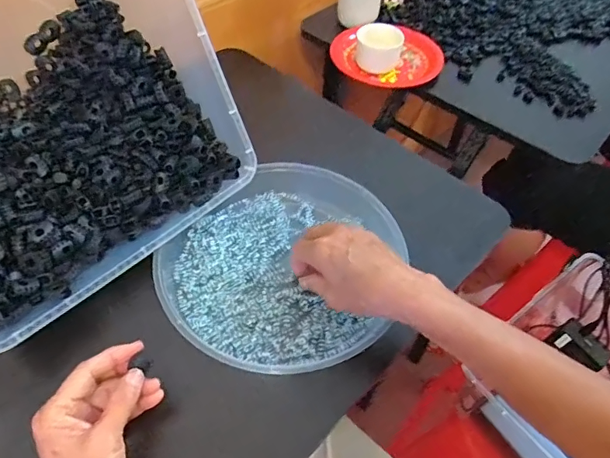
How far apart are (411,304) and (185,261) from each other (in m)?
0.224

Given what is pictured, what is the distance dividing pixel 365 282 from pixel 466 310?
0.081 m

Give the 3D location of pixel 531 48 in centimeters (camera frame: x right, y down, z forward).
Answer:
(36.5, -29.1, 74.8)

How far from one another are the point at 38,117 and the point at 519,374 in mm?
481

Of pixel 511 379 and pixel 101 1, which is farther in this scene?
pixel 101 1

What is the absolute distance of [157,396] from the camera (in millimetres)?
363

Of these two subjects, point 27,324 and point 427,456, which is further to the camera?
point 427,456

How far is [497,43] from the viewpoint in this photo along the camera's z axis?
75.1cm

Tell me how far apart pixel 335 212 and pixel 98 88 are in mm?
273

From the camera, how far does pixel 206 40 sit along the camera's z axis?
1.392 ft

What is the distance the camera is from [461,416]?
66.6cm

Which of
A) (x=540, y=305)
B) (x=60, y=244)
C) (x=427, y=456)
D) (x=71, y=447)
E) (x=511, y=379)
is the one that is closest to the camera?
(x=71, y=447)

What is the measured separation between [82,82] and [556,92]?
62.7 centimetres

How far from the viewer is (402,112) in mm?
842

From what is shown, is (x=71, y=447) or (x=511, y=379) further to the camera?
(x=511, y=379)

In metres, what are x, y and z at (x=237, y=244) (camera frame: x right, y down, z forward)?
(-0.070, 0.016, 0.477)

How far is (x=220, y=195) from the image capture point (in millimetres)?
472

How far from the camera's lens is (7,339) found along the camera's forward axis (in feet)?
1.204

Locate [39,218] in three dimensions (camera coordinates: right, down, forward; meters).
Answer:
(-0.235, -0.009, 0.412)

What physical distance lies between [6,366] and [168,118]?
28.4 centimetres

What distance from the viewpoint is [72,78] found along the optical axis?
462 millimetres

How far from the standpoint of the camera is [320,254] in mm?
393

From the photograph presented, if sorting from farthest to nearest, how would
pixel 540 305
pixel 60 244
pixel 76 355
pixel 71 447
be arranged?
pixel 540 305 → pixel 76 355 → pixel 60 244 → pixel 71 447
